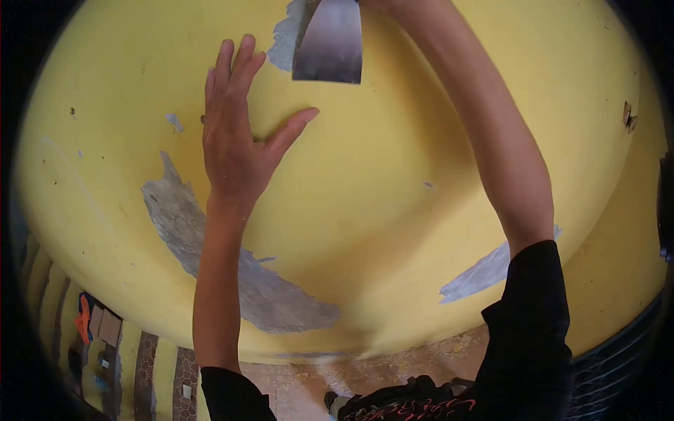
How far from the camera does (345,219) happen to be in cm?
28.6

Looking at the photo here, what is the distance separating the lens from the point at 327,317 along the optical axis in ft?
1.79

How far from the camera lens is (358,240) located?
31.5cm

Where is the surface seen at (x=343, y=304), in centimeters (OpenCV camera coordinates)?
(-0.3, 23.8, 48.6)

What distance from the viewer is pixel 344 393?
1.04 m

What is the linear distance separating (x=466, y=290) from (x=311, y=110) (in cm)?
67.4

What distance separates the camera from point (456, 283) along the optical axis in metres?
0.51

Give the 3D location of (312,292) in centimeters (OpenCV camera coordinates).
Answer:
(-7.0, 18.3, 43.0)

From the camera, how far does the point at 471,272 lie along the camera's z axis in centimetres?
48.3

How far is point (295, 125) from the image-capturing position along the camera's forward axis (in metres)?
0.17

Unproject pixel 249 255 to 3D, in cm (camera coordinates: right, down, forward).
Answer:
(-15.8, 8.0, 32.6)

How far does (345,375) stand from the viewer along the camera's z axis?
1.14m

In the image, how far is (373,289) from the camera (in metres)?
0.43
